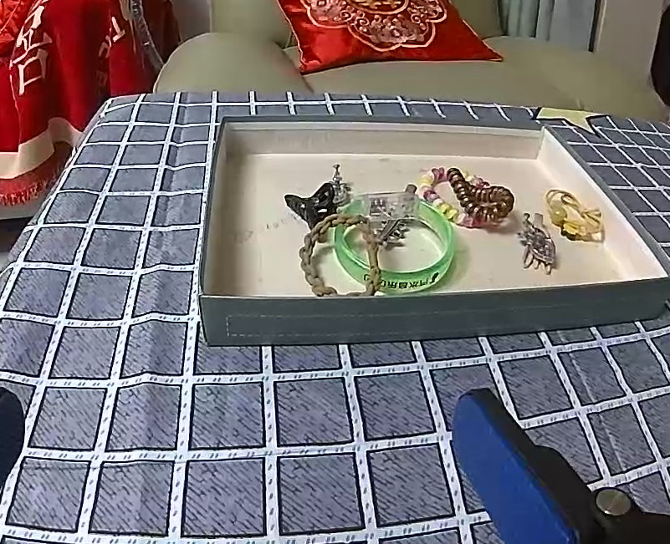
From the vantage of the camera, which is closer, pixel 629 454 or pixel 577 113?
pixel 629 454

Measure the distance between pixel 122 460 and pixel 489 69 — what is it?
3.029ft

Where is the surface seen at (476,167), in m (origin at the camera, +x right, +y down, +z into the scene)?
(0.123, -0.086, 0.423)

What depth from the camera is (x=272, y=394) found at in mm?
239

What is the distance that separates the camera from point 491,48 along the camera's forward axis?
40.85 inches

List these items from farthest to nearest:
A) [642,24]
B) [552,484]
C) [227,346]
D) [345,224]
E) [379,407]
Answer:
[642,24]
[345,224]
[227,346]
[379,407]
[552,484]

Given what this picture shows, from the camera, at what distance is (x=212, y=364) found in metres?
0.248

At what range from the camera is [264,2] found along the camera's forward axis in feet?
3.544

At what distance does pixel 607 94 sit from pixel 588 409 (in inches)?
33.03

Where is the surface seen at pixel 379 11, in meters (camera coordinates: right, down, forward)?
(0.106, -0.512, 0.934)

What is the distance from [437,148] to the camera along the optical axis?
1.411ft

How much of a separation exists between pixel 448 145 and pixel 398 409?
26.7 cm

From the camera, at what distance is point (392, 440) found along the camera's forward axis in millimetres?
225

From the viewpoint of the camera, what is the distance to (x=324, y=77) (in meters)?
0.872

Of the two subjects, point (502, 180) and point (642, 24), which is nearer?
point (502, 180)

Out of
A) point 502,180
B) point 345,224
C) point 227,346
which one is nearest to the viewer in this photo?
point 227,346

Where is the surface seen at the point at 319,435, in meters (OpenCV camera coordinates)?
(-0.005, 0.073, 0.224)

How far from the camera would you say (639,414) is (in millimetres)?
240

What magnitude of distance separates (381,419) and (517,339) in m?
0.098

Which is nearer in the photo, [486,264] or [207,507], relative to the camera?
[207,507]

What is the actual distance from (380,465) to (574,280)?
18.9 centimetres

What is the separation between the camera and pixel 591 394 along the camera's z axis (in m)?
0.251

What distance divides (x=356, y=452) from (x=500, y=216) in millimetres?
193
